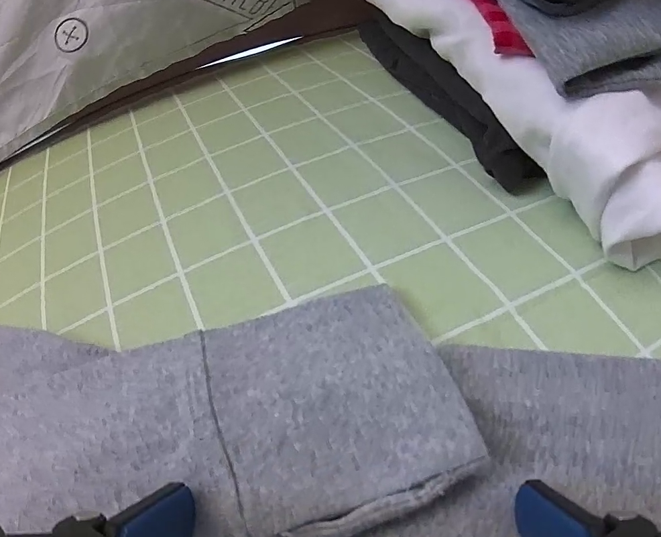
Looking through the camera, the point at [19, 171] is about 34.4 centimeters away.
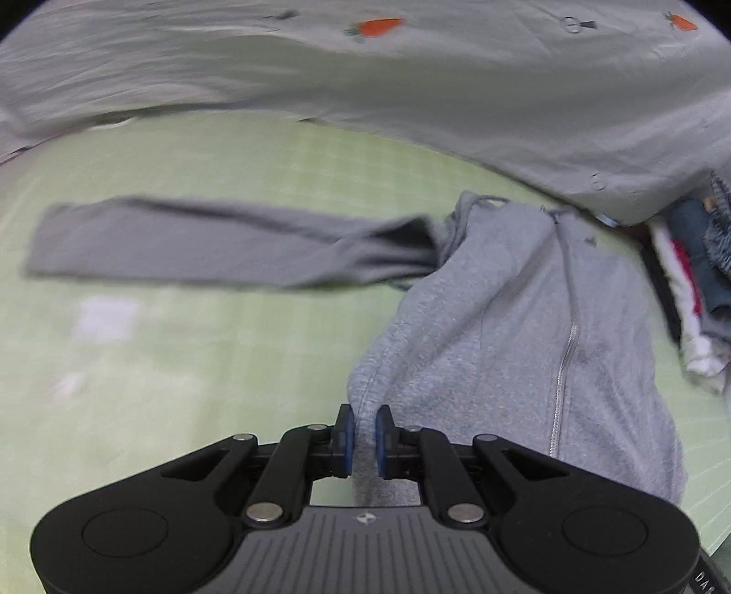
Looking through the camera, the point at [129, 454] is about 17.7 centimeters away.
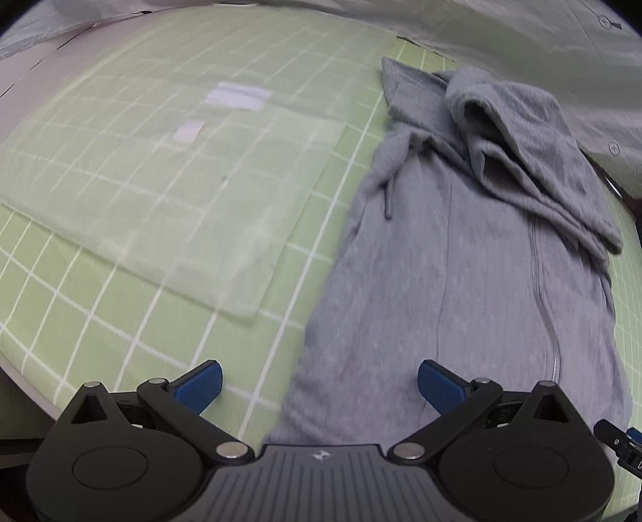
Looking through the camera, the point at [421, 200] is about 21.4 centimeters away.
